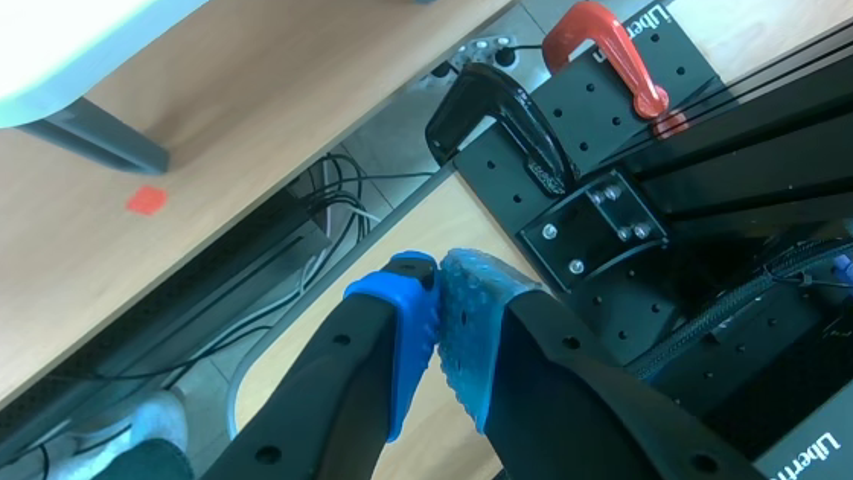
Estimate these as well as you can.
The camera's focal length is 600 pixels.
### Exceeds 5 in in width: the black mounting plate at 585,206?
No.

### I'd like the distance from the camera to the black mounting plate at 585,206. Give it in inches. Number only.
15.7

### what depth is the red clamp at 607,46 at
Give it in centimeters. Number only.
41.1

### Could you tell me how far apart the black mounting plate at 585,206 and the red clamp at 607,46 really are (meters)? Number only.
0.114

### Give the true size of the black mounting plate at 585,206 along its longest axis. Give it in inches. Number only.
3.1

